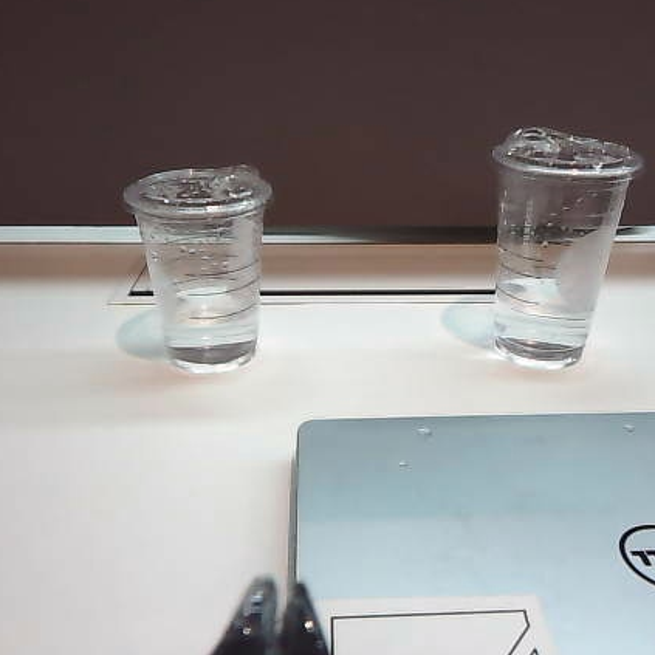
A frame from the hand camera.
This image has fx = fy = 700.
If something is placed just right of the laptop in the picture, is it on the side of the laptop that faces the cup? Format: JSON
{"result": "no"}
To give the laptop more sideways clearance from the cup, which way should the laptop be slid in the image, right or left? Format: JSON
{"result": "right"}
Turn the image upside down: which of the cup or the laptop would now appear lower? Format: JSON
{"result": "the cup"}
